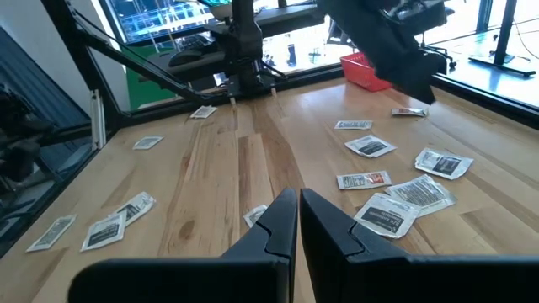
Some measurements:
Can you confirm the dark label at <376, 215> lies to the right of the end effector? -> yes
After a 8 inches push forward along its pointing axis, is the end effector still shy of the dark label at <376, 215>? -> no
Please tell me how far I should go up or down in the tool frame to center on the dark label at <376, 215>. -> 4.2 inches down
